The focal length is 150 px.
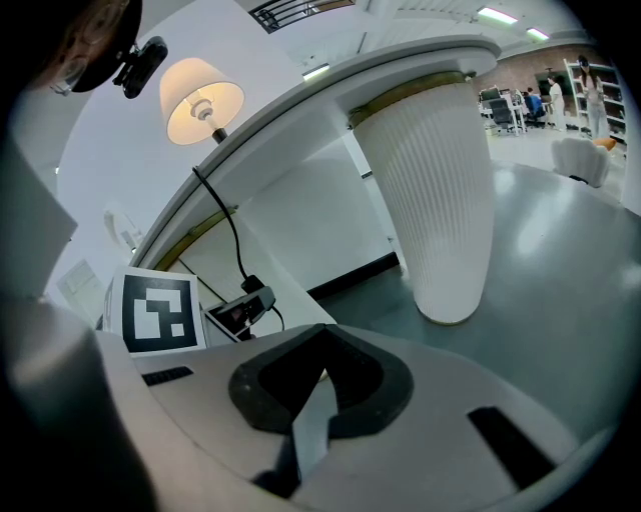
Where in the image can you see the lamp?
(203,101)

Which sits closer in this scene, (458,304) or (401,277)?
(458,304)

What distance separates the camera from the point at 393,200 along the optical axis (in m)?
0.317

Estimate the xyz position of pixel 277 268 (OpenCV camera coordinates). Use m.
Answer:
(-0.163, 0.054, 0.510)

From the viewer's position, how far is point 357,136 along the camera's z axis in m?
0.288

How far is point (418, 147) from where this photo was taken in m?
0.194

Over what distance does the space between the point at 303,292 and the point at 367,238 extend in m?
0.424

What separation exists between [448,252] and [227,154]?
447mm

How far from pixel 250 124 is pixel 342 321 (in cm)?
82.7

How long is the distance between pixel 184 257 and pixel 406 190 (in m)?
0.487

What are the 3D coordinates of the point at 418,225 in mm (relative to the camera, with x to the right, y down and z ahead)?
(205, -61, 301)

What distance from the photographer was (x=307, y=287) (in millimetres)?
936

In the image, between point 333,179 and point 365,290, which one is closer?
point 333,179

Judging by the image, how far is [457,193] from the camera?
21.4cm

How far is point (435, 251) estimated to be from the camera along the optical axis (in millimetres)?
314

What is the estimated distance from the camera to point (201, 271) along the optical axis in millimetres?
288

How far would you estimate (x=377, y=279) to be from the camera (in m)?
0.856

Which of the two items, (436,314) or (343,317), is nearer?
(436,314)
